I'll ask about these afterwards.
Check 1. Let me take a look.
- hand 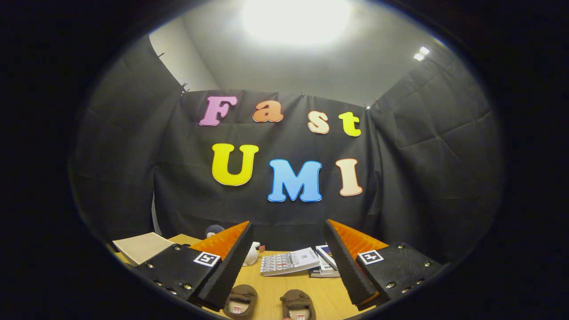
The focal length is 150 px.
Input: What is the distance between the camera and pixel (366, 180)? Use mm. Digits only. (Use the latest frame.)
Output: 999
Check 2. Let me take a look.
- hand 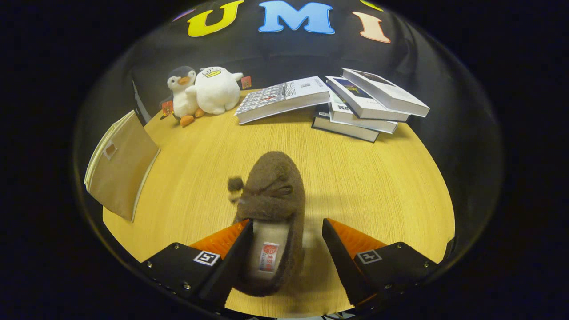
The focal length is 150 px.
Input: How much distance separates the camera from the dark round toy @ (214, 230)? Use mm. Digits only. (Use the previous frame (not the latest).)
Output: 502
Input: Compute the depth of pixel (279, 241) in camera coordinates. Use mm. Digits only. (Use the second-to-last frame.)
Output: 822
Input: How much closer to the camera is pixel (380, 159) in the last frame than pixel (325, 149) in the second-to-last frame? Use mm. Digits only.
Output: 798
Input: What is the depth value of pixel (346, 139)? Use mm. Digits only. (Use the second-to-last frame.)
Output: 1106
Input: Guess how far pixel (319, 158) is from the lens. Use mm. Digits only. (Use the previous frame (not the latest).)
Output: 1030
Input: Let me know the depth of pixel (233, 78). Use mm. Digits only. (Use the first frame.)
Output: 2173
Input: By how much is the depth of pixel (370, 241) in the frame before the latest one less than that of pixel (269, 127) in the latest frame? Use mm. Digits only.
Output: 241
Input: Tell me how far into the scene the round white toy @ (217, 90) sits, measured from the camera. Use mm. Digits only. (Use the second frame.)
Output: 333
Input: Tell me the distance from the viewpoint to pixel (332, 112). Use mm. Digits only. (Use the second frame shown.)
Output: 292
